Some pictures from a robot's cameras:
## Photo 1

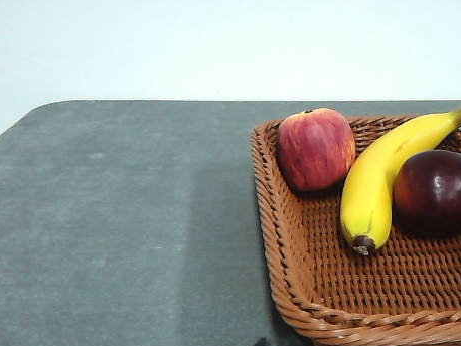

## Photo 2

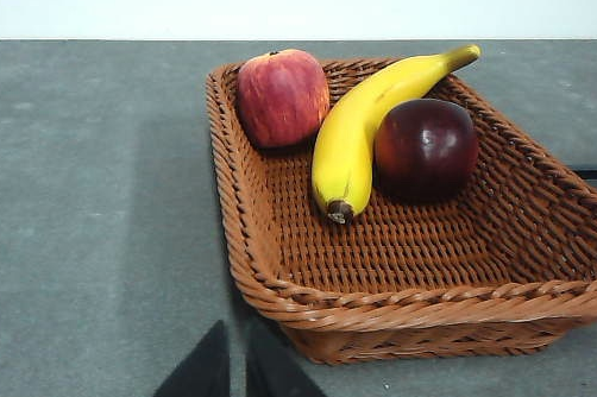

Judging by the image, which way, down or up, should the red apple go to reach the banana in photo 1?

down

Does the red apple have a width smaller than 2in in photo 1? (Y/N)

N

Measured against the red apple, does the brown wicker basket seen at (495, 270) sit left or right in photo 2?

right

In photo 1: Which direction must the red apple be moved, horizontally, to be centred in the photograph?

left

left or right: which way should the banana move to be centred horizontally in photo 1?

left

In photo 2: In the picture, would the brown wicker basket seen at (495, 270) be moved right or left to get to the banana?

left

